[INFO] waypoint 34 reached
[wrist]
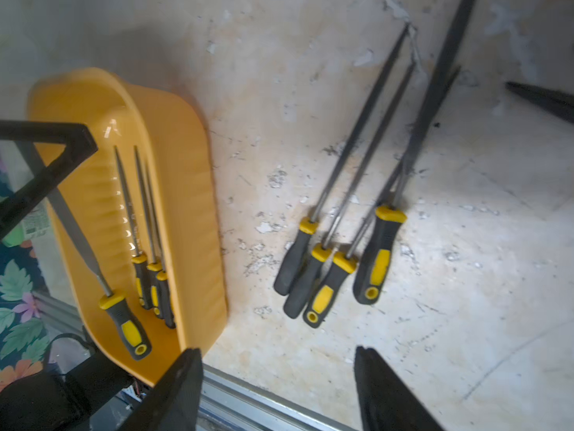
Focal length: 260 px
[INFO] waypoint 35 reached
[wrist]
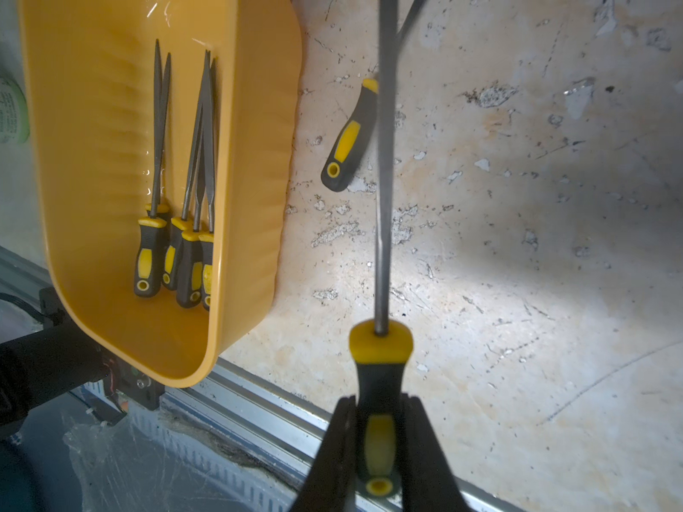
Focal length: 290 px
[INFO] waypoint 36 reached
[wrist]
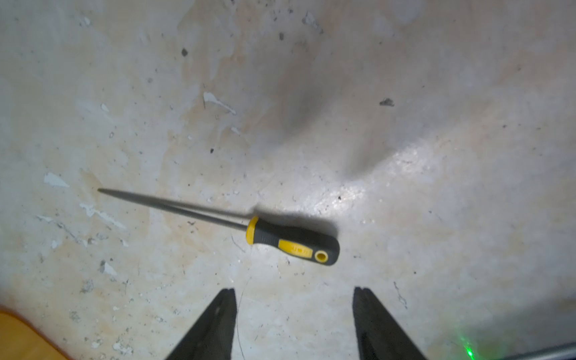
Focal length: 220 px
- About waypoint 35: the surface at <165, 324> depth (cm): 22.8
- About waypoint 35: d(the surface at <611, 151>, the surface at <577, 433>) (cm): 14.2
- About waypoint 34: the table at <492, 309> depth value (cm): 16.0
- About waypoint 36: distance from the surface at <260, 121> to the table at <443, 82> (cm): 9.7
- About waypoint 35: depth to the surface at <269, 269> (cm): 20.1
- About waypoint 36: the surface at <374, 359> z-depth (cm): 7.8
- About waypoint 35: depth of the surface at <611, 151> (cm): 12.1
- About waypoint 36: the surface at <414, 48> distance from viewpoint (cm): 10.9
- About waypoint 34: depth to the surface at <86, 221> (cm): 25.1
